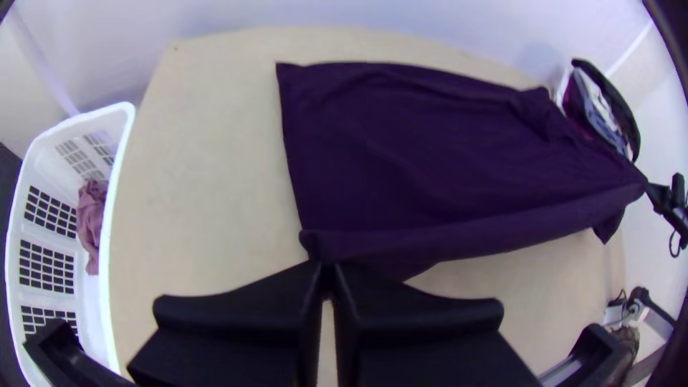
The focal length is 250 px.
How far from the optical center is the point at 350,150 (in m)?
0.26

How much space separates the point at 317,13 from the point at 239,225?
433mm

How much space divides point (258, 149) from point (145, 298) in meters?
0.21

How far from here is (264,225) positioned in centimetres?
23.9

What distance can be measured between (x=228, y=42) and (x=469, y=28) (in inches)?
20.96

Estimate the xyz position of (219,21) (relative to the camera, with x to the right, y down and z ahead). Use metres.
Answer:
(-0.214, -0.352, 0.367)

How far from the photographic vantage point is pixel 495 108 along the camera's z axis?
1.086 ft

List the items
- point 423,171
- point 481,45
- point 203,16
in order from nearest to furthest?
1. point 423,171
2. point 203,16
3. point 481,45

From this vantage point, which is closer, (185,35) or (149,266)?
(149,266)

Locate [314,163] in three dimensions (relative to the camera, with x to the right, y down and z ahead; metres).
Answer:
(-0.013, -0.035, 0.249)

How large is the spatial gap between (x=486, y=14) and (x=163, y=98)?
0.68 m

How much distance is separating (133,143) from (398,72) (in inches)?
15.13

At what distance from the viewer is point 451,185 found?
0.889ft

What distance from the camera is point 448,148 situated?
0.941ft

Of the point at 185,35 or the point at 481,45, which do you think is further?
the point at 481,45

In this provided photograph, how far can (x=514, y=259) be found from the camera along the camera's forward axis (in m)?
0.25

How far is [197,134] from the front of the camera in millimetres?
267

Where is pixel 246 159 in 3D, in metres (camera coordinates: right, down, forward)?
(-0.088, -0.043, 0.262)

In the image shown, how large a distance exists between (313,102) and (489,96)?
306 mm

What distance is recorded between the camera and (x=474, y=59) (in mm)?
402

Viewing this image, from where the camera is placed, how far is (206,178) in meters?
0.25

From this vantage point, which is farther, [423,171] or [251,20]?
[251,20]

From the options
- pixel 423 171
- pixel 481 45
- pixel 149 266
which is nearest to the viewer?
pixel 149 266
